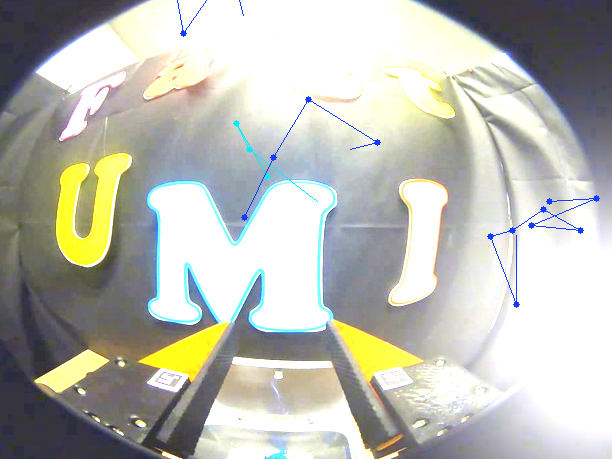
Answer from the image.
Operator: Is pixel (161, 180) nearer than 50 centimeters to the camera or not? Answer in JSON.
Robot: {"answer": true}
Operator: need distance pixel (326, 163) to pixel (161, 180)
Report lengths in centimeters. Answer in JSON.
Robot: {"answer_cm": 31.3}
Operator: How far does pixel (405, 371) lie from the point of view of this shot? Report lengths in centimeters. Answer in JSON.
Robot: {"answer_cm": 6.5}
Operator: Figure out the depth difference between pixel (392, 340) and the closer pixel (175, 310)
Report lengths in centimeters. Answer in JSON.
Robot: {"answer_cm": 7.6}
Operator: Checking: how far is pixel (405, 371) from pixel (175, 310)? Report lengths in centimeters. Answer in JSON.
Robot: {"answer_cm": 38.0}
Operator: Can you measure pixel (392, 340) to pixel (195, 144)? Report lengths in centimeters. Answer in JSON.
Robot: {"answer_cm": 61.8}
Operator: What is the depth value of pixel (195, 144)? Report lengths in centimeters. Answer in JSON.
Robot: {"answer_cm": 33.4}
